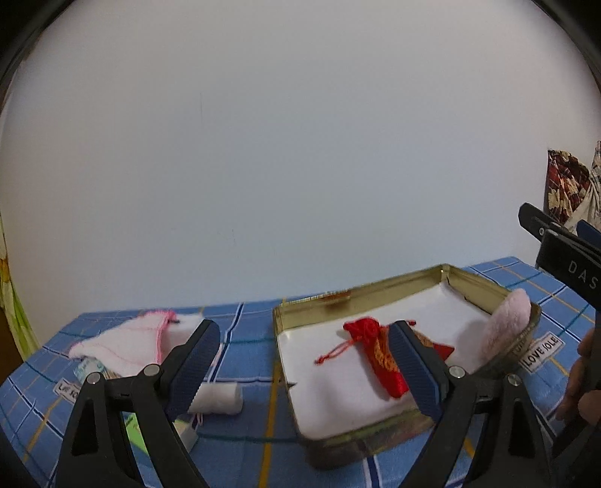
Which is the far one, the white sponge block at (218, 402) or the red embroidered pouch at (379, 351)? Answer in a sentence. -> Comparing the white sponge block at (218, 402) with the red embroidered pouch at (379, 351), the object at greater depth is the red embroidered pouch.
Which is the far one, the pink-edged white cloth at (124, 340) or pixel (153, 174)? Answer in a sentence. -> Comparing the pink-edged white cloth at (124, 340) with pixel (153, 174), the object at greater depth is pixel (153, 174).
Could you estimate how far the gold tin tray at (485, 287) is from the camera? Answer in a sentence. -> From the viewpoint of this photo, the gold tin tray at (485, 287) is 29.4 cm away.
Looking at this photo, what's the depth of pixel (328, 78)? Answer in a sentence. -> Pixel (328, 78) sits 31.7 cm from the camera.
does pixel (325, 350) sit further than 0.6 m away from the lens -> no
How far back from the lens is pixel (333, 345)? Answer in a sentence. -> The distance between the lens and pixel (333, 345) is 30.3 cm.
